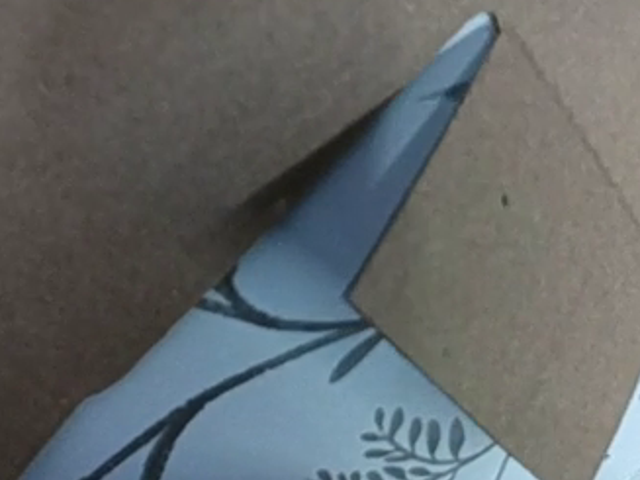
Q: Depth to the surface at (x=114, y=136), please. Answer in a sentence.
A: The estimated depth of the surface at (x=114, y=136) from the camera is 69 millimetres.
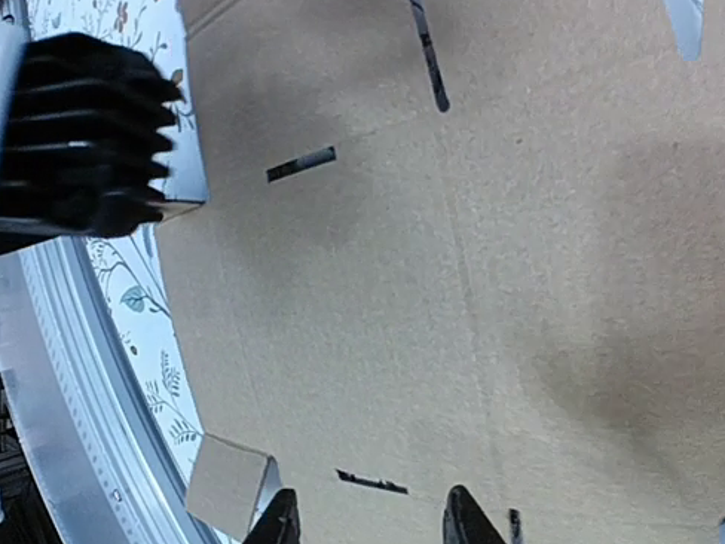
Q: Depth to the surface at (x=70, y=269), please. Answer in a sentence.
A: The estimated depth of the surface at (x=70, y=269) from the camera is 327 millimetres.
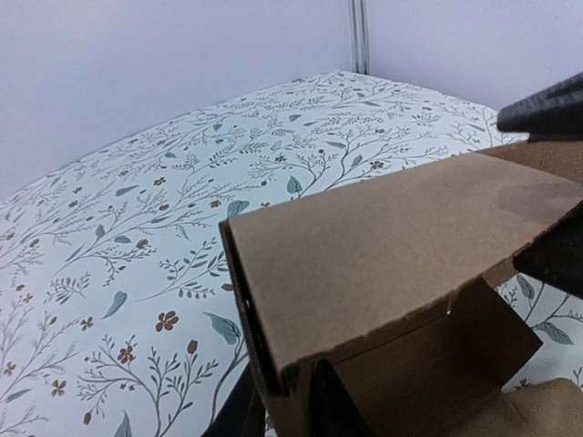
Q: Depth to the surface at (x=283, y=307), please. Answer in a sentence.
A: The estimated depth of the surface at (x=283, y=307) from the camera is 57 millimetres.
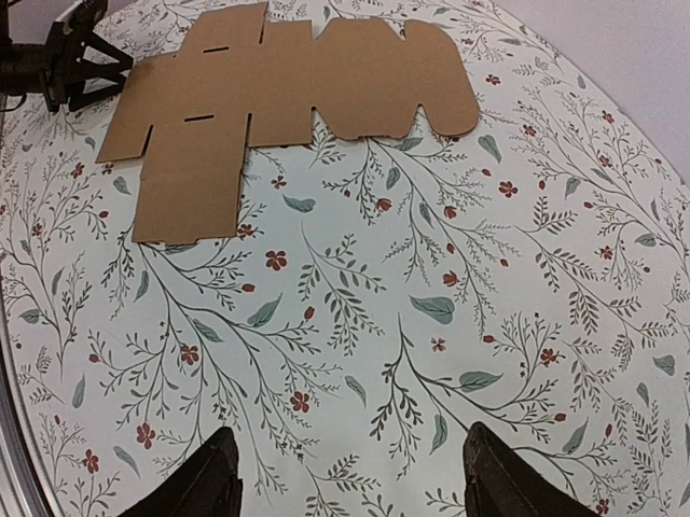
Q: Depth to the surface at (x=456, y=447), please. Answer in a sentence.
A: The estimated depth of the surface at (x=456, y=447) from the camera is 219 millimetres.
